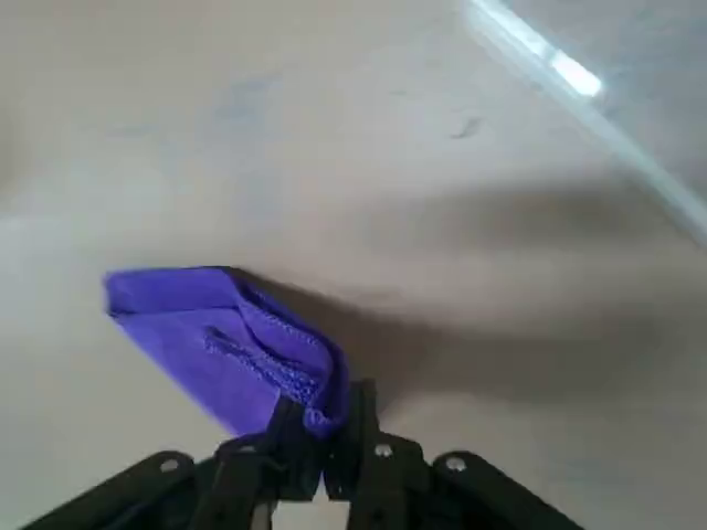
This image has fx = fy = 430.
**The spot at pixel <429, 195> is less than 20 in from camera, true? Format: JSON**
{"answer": true}

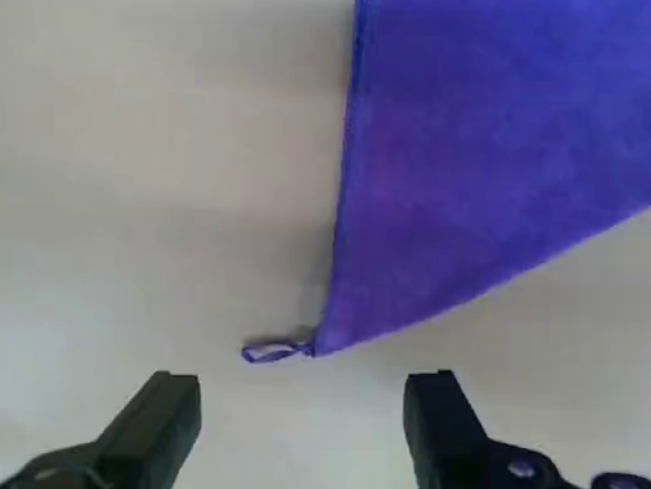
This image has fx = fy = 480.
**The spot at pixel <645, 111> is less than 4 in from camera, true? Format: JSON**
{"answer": false}

